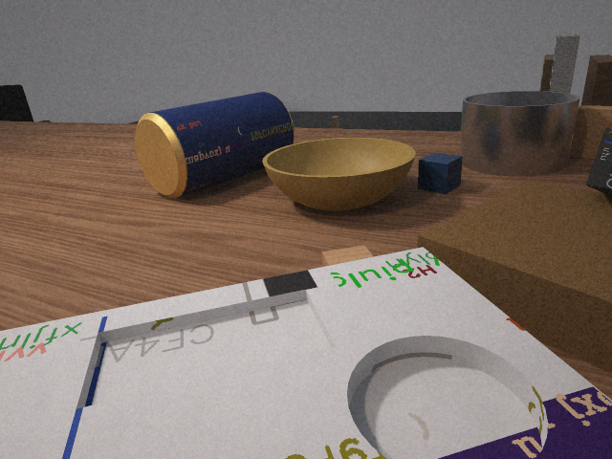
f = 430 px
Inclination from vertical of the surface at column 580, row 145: 0 degrees
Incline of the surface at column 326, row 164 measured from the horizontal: 51 degrees
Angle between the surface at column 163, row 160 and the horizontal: 90 degrees
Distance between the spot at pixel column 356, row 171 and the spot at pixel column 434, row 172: 6.1 cm
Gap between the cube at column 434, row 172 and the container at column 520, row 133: 3.6 cm
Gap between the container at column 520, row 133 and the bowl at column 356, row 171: 6.7 cm
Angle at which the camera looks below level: 24 degrees
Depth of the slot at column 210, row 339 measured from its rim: 0.4 cm
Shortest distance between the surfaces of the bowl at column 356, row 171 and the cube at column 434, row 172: 1.0 cm
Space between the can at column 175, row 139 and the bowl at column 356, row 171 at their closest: 3.4 cm
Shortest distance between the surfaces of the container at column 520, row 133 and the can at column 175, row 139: 14.2 cm
